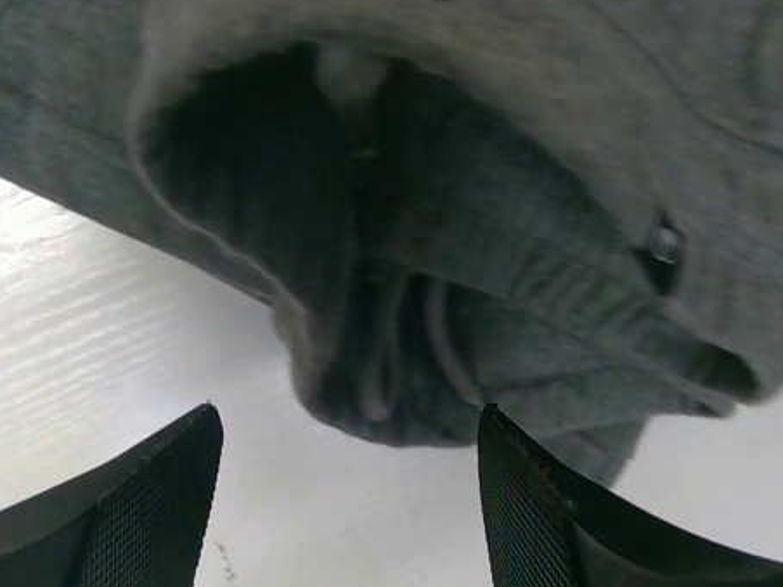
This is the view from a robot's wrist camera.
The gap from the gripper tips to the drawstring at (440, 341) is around 0.042 m.
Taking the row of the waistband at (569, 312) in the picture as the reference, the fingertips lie below it.
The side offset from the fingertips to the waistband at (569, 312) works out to 0.058 m to the right.
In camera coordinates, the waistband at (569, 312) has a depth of 0.181 m.
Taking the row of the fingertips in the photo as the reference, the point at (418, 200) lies above it.
